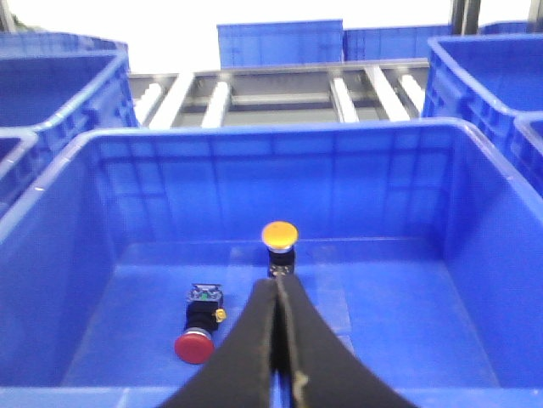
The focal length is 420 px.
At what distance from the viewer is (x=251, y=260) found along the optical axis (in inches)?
20.53

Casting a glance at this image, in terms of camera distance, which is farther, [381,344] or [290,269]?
[290,269]

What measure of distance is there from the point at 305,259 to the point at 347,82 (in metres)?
0.730

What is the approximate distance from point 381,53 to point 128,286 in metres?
1.583

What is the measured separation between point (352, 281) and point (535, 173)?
21.7 cm

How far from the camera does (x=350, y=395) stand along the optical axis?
63 millimetres

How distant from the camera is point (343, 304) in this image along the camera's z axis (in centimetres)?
45.8

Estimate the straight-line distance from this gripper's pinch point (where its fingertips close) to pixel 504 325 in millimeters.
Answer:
329

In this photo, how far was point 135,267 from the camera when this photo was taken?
0.521 m

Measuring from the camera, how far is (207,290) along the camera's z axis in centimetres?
45.1

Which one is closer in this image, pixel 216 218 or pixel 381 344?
pixel 381 344

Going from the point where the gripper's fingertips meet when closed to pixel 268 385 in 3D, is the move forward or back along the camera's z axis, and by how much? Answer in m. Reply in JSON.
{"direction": "back", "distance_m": 0.049}

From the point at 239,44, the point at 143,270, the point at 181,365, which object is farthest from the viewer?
the point at 239,44

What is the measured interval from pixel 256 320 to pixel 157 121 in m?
0.819

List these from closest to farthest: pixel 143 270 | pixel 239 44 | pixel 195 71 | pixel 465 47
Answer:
1. pixel 143 270
2. pixel 465 47
3. pixel 195 71
4. pixel 239 44

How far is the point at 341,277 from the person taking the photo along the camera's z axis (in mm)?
492

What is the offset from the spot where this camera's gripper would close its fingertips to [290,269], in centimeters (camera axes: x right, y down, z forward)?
(2.1, 5.0, 34.6)

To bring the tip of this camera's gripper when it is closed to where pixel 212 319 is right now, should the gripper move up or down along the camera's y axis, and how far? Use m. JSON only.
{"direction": "down", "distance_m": 0.094}

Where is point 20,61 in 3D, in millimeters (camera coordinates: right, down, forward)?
(-443, -237, 752)

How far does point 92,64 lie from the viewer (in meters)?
0.752

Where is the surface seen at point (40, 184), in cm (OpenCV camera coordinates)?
(-21.0, -1.0, 38.7)

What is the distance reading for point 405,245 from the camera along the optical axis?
20.90 inches

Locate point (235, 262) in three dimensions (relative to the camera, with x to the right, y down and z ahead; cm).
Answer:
(-4.2, 8.4, 52.1)

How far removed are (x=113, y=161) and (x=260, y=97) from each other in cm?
70.4

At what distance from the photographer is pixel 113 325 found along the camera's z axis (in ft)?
1.475

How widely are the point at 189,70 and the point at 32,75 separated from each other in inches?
17.44

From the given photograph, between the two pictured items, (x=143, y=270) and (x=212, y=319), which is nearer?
(x=212, y=319)
